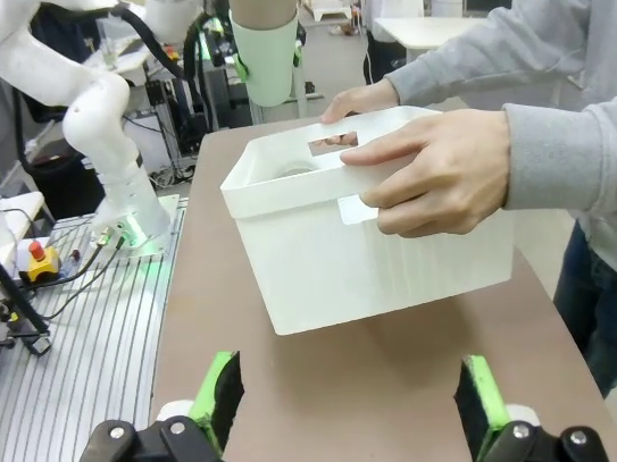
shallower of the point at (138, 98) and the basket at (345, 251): The basket at (345, 251).
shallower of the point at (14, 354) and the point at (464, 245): The point at (464, 245).
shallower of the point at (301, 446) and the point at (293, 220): The point at (293, 220).
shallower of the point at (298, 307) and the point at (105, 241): The point at (298, 307).
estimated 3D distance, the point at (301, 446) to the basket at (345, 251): 25.0 centimetres.
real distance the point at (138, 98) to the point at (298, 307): 254.4 centimetres.
